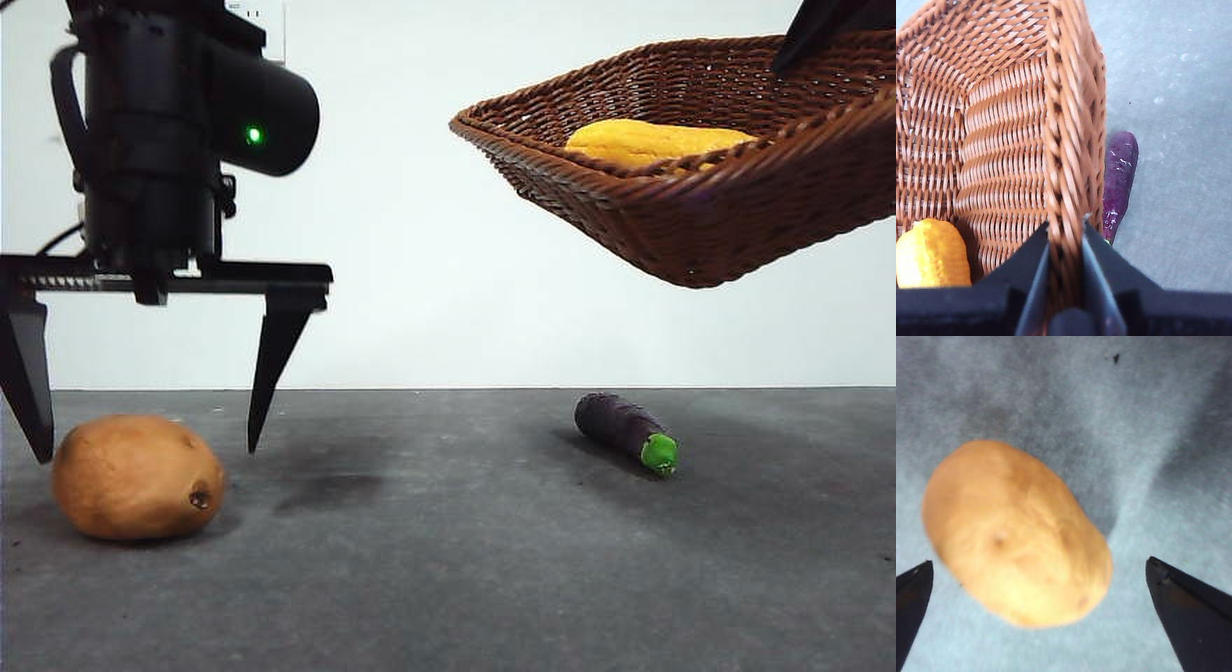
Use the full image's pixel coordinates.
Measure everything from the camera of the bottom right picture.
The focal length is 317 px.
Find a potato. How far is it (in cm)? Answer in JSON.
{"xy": [1015, 534], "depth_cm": 11.3}
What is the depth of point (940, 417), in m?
0.153
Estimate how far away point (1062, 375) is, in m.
0.147
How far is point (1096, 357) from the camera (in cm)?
14.5
